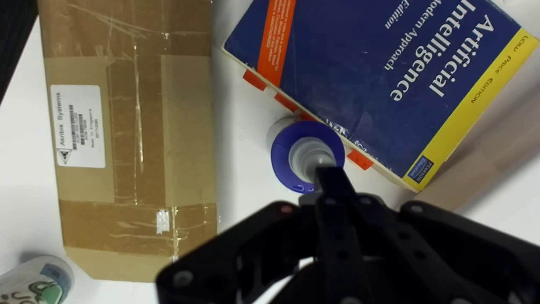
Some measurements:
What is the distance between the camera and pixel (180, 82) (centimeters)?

Depth: 27.2 centimeters.

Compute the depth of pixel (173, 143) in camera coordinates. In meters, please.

Looks like 0.277 meters.

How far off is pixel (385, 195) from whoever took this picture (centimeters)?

35.4 centimeters from the camera.

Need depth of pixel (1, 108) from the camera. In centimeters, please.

Looks like 33.2 centimeters.

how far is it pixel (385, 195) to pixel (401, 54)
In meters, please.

roughly 0.153 meters

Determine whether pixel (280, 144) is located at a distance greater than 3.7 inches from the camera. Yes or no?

Yes

